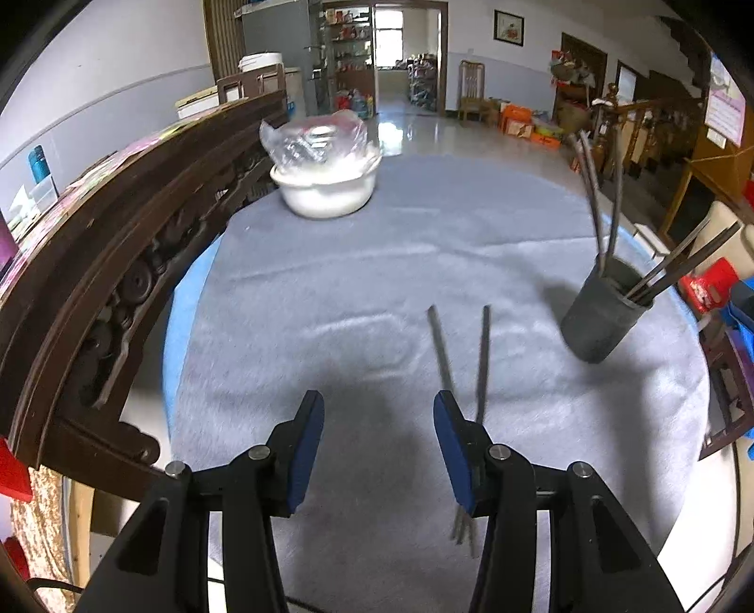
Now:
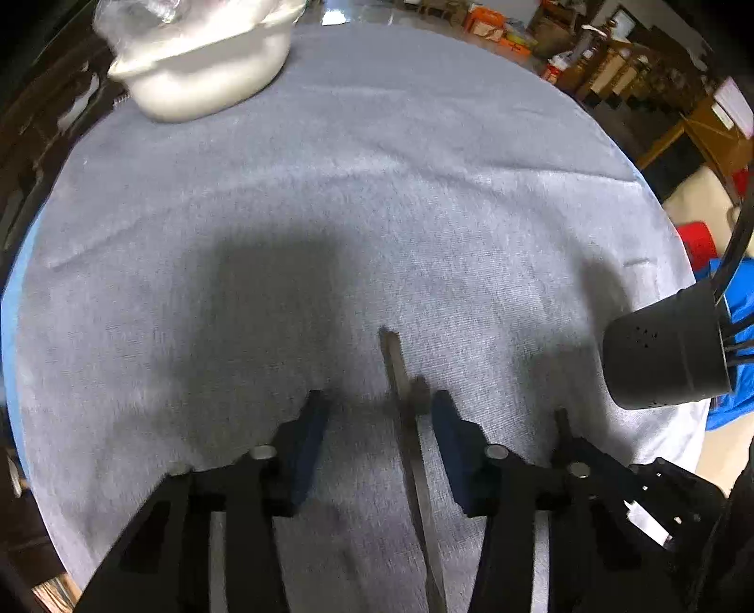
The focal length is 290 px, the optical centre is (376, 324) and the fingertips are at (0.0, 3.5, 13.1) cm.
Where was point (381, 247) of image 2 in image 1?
[423, 285]
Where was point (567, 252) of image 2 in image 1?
[532, 282]
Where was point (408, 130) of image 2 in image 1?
[441, 232]
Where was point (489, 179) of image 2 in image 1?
[484, 251]
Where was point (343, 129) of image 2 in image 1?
[405, 232]
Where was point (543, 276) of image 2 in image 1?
[513, 294]
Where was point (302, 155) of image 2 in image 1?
[383, 244]
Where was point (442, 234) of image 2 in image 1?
[456, 278]
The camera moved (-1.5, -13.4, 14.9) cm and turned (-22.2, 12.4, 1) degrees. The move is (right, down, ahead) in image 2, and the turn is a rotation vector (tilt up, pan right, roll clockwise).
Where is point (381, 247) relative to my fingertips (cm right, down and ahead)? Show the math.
In image 1: (423, 285)
Lens distortion: small
Without the rotation = (423, 285) rotated by (22.2, -12.4, -1) degrees = (359, 158)
Shift in y = 158 - 247 = -89 px
Pixels from centre = 158 - 324 = -166 px
Depth = (focal length * move down - pixels from centre * move ahead) / shift = (290 * (-13.4) - (-166) * 14.9) / (-89) = (-3886 - (-2473.4)) / (-89) = -1412.6 / (-89) = 15.9 cm
Right of the camera = (x - centre x) * depth / focal length = (381 - 376) * 15.9 / 290 = 0.3 cm
Down from the camera = (y - centre y) * depth / focal length = (247 - 324) * 15.9 / 290 = -4.2 cm
Offset = (right, down, depth) - fingertips = (0.3, -4.2, 15.9) - (0.0, 3.5, 13.1) = (0.3, -7.7, 2.8) cm
Would the fingertips close on that exact spot? no
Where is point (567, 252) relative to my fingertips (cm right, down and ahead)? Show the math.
In image 1: (532, 282)
Lens distortion: too large to triangulate
Depth ~ 18.1 cm
Right of the camera ~ 14.6 cm
Down from the camera ~ -5.5 cm
Offset = (right, down, depth) - fingertips = (14.6, -5.5, 18.1) - (0.0, 3.5, 13.1) = (14.6, -9.0, 5.0) cm
Would the fingertips close on that exact spot? no
